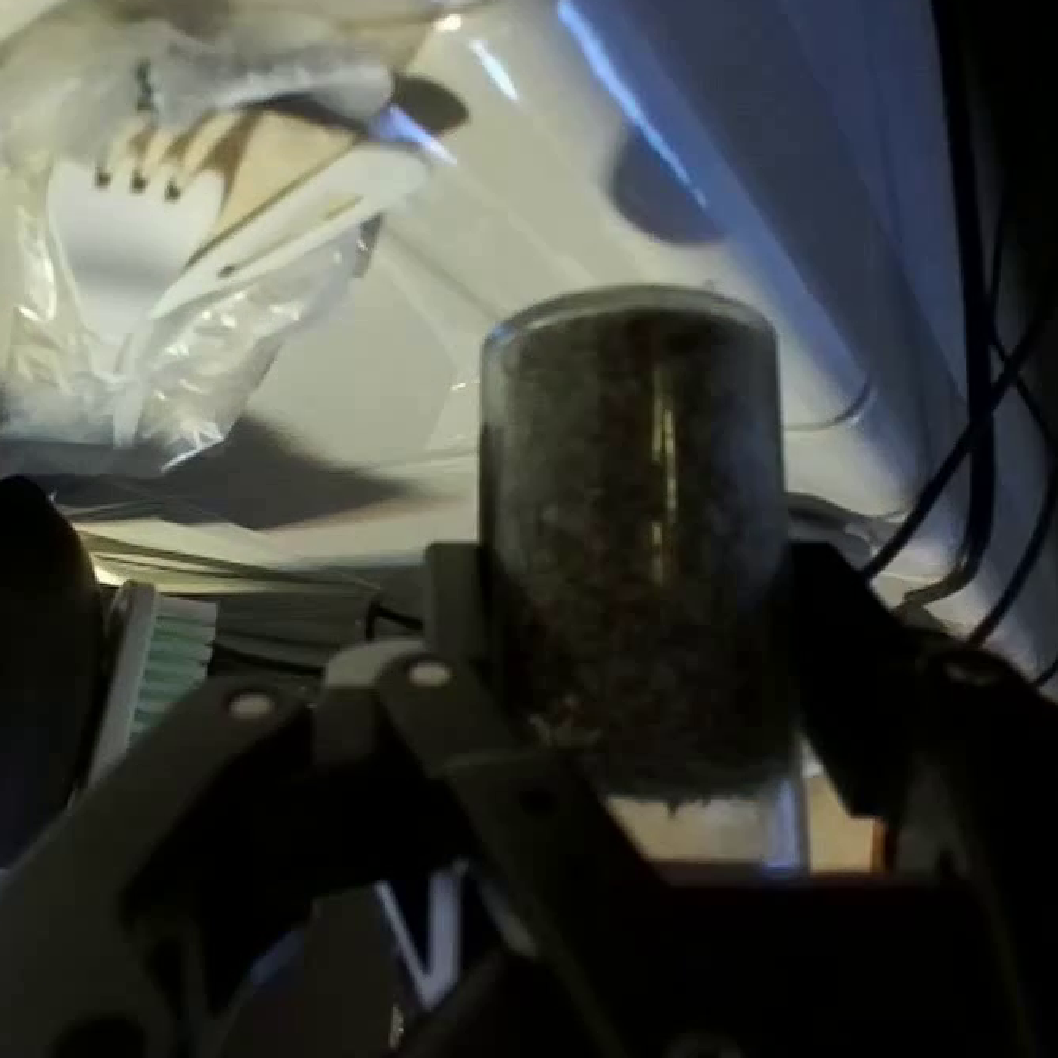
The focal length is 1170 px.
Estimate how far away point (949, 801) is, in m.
0.100
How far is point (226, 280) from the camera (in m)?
0.192
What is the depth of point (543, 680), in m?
0.142
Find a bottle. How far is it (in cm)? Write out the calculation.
Position in the image: (637, 438)
Edge pixels: (630, 285), (638, 799)
Apparent size = sqrt((638 - 630)^2 + (799 - 285)^2) = 514 px
Actual size: about 6.3 cm
Distance = focal length * actual size / apparent size = 1170 * 6.3 / 514 = 14.3 cm
